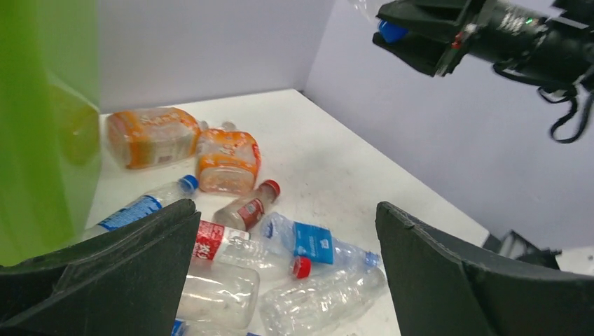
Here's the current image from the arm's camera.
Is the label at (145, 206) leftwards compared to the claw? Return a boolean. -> true
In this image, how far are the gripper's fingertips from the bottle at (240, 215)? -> roughly 0.311m
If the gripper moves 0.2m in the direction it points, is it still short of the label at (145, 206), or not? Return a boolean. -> false
